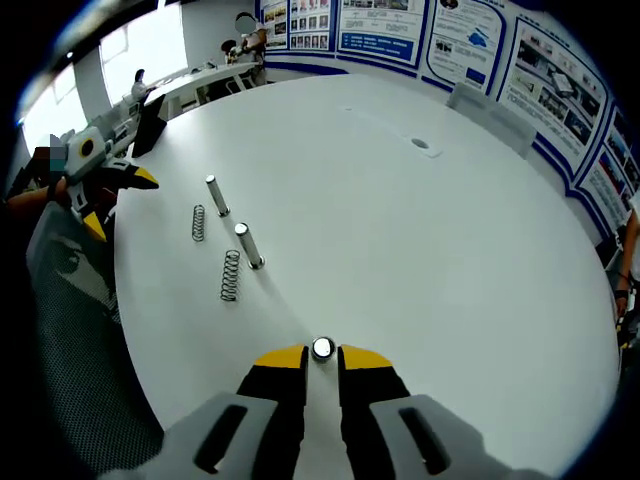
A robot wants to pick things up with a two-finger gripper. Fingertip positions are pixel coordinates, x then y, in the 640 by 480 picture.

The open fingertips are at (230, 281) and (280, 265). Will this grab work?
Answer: No

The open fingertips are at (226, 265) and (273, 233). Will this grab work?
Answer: Yes

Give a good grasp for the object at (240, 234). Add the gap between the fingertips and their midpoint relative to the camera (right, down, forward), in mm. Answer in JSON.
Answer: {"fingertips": [[227, 254], [274, 241]], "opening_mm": 46, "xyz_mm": [-68, 2, 187]}

